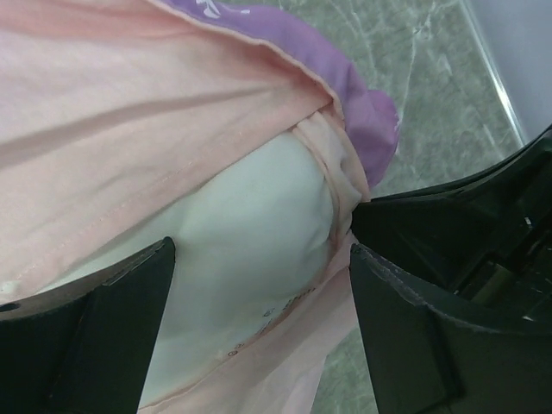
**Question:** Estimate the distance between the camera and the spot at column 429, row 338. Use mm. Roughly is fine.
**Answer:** Approximately 72 mm

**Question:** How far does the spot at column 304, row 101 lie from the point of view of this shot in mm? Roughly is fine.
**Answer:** Approximately 164 mm

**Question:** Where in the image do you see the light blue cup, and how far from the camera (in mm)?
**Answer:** No light blue cup visible

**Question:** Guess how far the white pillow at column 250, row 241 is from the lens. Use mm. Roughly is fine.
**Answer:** Approximately 157 mm

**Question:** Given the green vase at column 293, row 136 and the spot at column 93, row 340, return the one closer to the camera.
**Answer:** Can't see any green vase

